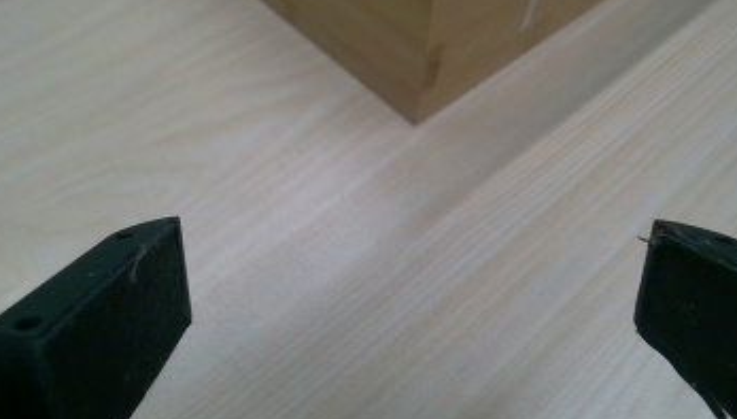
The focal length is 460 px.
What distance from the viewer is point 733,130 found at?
0.644 feet

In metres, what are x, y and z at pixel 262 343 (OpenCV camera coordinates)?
(-0.034, 0.042, 0.146)

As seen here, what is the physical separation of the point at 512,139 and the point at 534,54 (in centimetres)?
5.7

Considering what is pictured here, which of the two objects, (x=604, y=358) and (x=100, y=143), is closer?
(x=604, y=358)

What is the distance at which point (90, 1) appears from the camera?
0.241 metres

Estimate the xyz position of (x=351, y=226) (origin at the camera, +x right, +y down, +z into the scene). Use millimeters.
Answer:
(-6, 6, 169)

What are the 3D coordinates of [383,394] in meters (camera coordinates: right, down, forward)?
(0.004, 0.056, 0.138)

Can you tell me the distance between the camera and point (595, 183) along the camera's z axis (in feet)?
0.590

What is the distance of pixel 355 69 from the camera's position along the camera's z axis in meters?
0.205

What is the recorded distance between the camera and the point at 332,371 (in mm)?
141

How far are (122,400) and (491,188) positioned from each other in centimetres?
14.3

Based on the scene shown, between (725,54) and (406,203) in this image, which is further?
(725,54)

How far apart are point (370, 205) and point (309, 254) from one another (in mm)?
30

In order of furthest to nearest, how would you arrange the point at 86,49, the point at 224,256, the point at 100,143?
the point at 86,49, the point at 100,143, the point at 224,256

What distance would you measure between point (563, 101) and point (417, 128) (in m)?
0.069

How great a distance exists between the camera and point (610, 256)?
163 millimetres

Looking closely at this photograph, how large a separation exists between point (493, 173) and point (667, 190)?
0.068 metres

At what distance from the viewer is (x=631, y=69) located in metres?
0.216

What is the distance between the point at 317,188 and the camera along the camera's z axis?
0.178 m

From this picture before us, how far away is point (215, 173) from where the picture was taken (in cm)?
18.1

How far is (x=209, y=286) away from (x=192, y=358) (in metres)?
0.024

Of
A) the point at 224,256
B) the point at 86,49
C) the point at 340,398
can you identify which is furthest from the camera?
the point at 86,49

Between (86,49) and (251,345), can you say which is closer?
(251,345)
